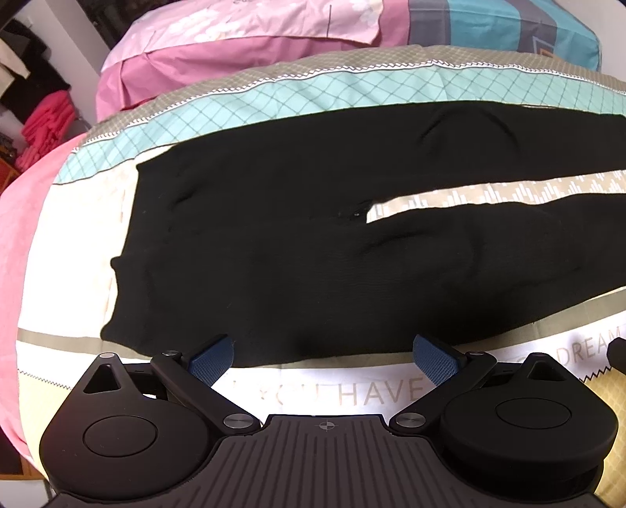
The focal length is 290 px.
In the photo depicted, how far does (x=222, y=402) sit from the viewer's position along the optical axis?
0.07 metres

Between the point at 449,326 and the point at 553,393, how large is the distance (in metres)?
0.15

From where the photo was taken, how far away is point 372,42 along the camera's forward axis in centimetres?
64.7

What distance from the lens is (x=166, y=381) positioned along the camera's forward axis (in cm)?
7.8

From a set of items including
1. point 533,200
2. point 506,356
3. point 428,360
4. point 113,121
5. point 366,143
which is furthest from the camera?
point 113,121

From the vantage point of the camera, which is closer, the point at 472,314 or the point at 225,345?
the point at 225,345

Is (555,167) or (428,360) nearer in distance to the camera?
(428,360)

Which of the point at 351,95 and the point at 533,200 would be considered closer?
the point at 533,200

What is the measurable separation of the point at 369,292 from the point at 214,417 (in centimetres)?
16.8

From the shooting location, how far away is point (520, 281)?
0.20m

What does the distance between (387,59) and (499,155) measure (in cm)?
21.8

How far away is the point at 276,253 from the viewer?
0.25 meters

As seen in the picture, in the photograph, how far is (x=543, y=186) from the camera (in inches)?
9.35

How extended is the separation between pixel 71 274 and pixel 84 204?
12.0cm

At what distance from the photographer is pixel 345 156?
0.29 m

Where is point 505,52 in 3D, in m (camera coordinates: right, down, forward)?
(0.312, -0.362, 0.325)

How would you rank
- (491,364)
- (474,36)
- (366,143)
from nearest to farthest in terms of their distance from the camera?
(491,364)
(366,143)
(474,36)

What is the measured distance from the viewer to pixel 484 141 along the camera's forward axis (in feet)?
0.88

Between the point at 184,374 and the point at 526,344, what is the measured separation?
0.23 meters

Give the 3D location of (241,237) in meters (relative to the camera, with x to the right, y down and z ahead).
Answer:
(-0.078, -0.026, 0.276)

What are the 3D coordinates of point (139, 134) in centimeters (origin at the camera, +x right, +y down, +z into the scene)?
(-29.6, -21.0, 37.0)

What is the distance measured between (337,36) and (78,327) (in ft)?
2.89

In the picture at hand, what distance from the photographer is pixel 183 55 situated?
2.079ft
